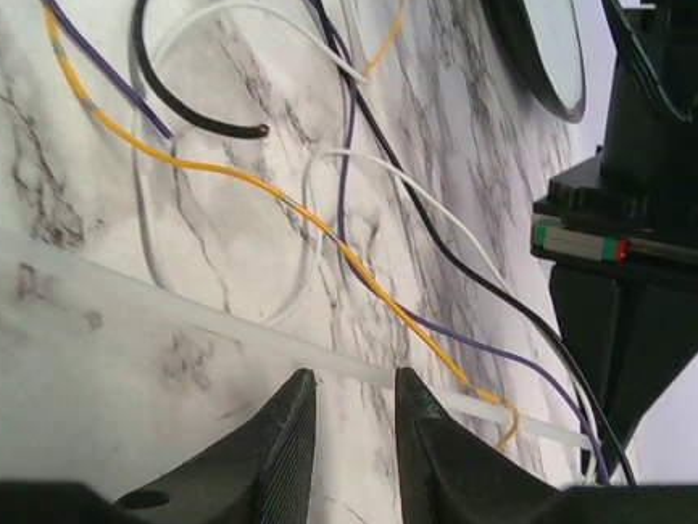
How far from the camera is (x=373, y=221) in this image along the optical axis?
0.240 meters

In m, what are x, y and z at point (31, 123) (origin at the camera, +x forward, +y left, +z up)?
(0.131, 0.064, 0.028)

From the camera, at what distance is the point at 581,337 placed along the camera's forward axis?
20.8 centimetres

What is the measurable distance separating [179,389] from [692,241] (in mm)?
148

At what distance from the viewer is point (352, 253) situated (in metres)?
0.219

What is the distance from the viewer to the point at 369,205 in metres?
0.240

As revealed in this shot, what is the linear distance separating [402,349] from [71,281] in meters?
0.136

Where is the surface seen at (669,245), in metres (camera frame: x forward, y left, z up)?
(0.186, -0.095, 0.005)

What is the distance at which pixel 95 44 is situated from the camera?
149 mm

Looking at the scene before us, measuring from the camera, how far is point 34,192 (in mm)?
128

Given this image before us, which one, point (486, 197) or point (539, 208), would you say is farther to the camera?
point (486, 197)

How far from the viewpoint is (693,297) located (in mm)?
184

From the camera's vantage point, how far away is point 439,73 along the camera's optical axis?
0.334 meters

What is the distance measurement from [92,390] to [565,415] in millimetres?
338

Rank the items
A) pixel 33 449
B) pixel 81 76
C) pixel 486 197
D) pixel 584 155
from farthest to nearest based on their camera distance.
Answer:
pixel 584 155 → pixel 486 197 → pixel 81 76 → pixel 33 449

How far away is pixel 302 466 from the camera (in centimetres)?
10.1

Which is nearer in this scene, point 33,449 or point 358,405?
point 33,449

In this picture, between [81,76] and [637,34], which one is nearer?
[81,76]

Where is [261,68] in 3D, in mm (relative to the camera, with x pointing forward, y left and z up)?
(202, 27, 60)

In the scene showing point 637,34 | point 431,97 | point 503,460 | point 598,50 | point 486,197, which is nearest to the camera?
point 503,460

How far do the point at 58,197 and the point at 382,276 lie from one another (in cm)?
12.9

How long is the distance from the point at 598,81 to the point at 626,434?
1.803ft

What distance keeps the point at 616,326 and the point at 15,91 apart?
17.8cm
